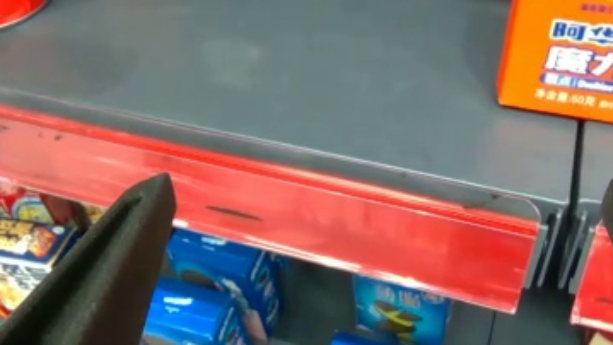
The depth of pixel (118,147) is 26.7 centimeters.
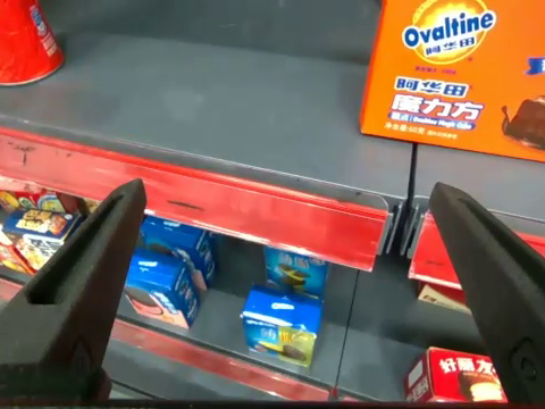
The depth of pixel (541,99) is 20.1 centimeters.
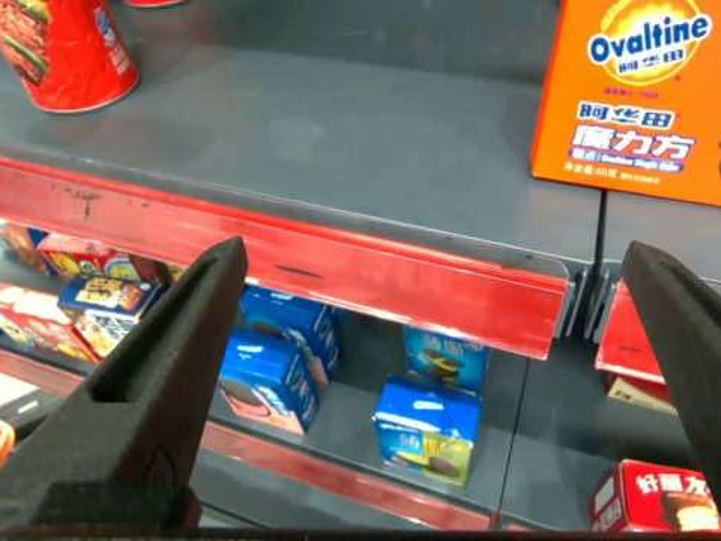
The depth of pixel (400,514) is 61.4 centimeters.
